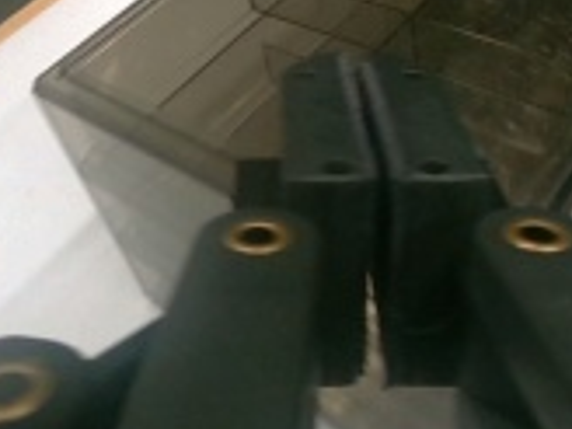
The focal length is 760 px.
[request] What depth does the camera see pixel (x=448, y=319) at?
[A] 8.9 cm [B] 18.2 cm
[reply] [A] 8.9 cm
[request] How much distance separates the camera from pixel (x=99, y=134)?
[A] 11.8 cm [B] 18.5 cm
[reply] [B] 18.5 cm
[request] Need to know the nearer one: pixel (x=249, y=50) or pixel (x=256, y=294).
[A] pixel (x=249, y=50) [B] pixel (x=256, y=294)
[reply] [B] pixel (x=256, y=294)
